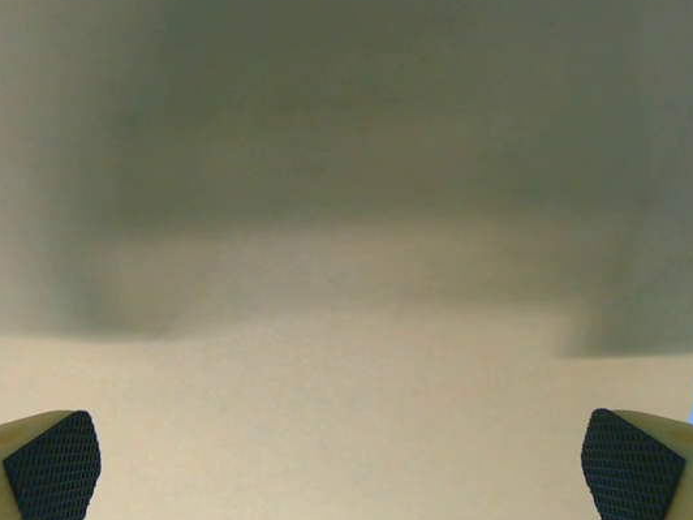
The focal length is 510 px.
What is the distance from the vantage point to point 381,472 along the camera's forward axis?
12.5 cm

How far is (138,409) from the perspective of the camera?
119 mm

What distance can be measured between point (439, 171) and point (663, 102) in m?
0.04

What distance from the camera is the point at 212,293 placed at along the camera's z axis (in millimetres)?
106

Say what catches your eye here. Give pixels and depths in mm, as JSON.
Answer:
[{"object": "sheet", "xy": [331, 357], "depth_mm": 112}]

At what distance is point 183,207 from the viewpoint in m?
0.10

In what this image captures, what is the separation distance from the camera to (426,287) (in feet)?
0.34

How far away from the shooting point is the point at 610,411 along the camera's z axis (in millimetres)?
87

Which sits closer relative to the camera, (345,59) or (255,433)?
(345,59)

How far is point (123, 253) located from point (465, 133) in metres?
0.07

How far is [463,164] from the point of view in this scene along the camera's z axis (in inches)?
3.69

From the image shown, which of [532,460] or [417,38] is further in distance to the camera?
[532,460]

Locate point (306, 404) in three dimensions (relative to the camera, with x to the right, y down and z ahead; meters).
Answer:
(-0.009, 0.033, 0.117)

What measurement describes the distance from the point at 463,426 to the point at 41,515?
0.08m

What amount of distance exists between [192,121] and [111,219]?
26 millimetres

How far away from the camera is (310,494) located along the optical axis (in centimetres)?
12.9

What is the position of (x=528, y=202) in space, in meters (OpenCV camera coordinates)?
(0.034, -0.011, 0.096)
